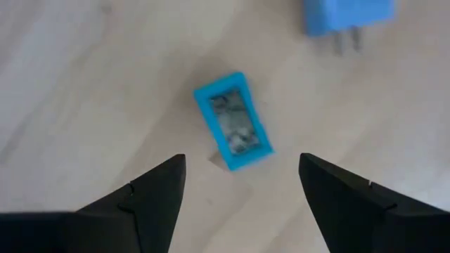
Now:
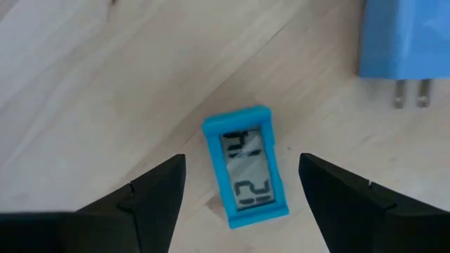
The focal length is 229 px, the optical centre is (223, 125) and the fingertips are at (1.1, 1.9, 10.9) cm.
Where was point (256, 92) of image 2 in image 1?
[230, 61]
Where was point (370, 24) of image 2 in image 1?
out of view
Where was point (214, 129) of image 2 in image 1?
[203, 96]
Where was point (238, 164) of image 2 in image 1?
[225, 119]
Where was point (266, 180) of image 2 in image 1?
[250, 128]
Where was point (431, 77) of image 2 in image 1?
[358, 23]
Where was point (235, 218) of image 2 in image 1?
[232, 162]
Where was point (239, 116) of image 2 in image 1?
[220, 83]
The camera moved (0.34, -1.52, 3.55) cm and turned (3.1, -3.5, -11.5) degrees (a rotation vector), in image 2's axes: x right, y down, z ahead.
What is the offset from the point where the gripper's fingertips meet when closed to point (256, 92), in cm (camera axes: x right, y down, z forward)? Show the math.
Match in image 1: (230, 61)
Lens distortion: small
With the camera's turn undone = (230, 61) rotated by (-3.1, 3.5, 11.5) degrees = (255, 78)
Disparity in y = 78 - 92 = -14 px
Pixels from centre = 78 - 125 = -47 px
Depth = (focal length * move down - pixels from centre * move ahead) / disparity = (229 * (-1.52) - (-47) * 3.55) / (-14) = (-348.08 - (-166.85)) / (-14) = -181.23 / (-14) = 12.9 cm
Right of the camera = (x - centre x) * depth / focal length = (256 - 223) * 12.9 / 229 = 1.9 cm
Down from the camera = (y - centre y) * depth / focal length = (92 - 125) * 12.9 / 229 = -1.9 cm
From the fingertips = (right, down, depth) - fingertips = (1.9, -1.9, 12.9) - (1.1, 1.9, 10.9) = (0.8, -3.8, 2.0) cm
Is that point where the fingertips would close? no
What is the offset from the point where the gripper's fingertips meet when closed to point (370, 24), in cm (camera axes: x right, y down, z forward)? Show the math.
Match in image 1: out of view, so can't triangulate
Depth by eye: about 11.2 cm
Right of the camera = (x - centre x) * depth / focal length = (370 - 223) * 11.2 / 229 = 7.2 cm
Down from the camera = (y - centre y) * depth / focal length = (24 - 125) * 11.2 / 229 = -4.9 cm
From the fingertips = (right, down, depth) - fingertips = (7.2, -4.9, 11.2) - (1.1, 1.9, 10.9) = (6.1, -6.8, 0.3) cm
Is that point where the fingertips would close? no
